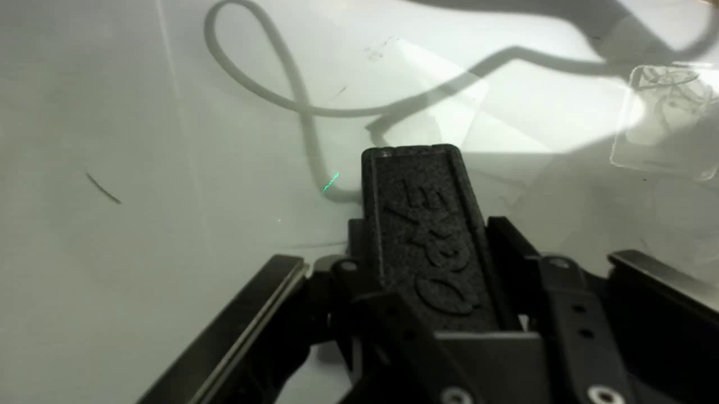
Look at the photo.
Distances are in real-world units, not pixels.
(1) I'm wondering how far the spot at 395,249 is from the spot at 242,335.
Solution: ~0.066m
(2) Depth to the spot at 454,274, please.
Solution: ~0.136m
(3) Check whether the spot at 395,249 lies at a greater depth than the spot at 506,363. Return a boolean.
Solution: true
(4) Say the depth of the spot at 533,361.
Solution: ~0.088m
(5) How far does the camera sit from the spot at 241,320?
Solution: ~0.096m
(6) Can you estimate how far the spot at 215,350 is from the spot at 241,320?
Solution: ~0.011m
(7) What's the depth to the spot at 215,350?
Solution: ~0.086m
